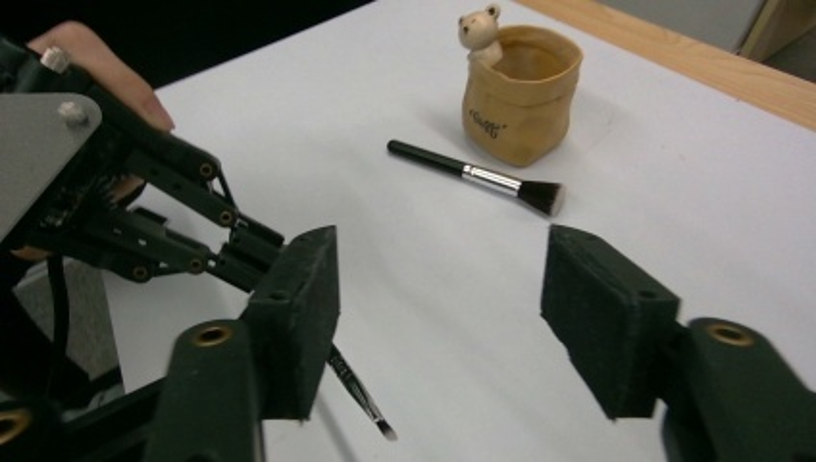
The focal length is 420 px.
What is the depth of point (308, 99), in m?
0.423
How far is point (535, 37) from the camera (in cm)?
31.1
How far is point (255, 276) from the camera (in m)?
0.197
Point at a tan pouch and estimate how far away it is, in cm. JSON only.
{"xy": [520, 91], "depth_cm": 27.4}
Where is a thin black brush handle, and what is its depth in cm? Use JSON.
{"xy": [445, 164], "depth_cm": 33.0}
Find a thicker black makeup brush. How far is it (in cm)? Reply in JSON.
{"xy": [539, 195], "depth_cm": 29.1}
